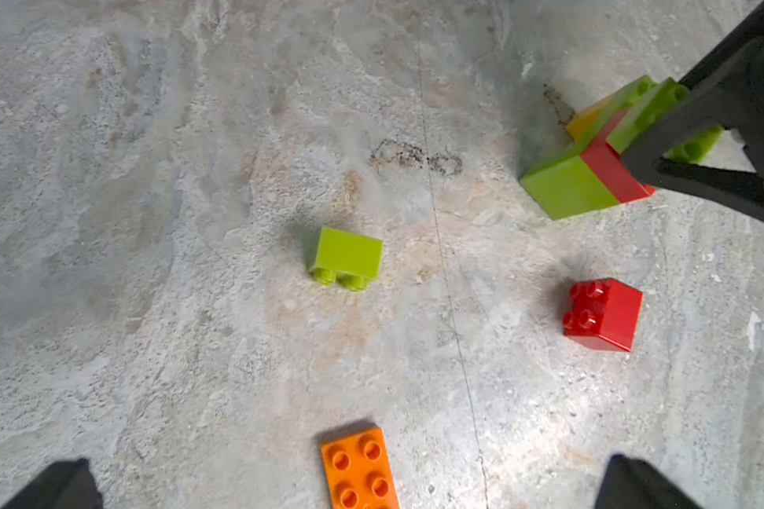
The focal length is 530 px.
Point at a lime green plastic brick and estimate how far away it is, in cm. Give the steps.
Position in the image: (346, 262)
Edges: (316, 253), (378, 269)
Size in pixels = √((378 − 316)² + (269 − 253)²) = 64 px
Actual size ≈ 3.1 cm
Distance = focal length × actual size ÷ size in pixels = 530 × 3.1 ÷ 64 = 25.7 cm
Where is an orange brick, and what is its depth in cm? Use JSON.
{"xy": [361, 488], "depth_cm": 25.8}
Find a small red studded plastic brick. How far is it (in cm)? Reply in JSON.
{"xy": [602, 315], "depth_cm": 27.8}
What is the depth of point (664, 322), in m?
0.316
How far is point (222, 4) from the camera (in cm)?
30.9
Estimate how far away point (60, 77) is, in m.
0.284
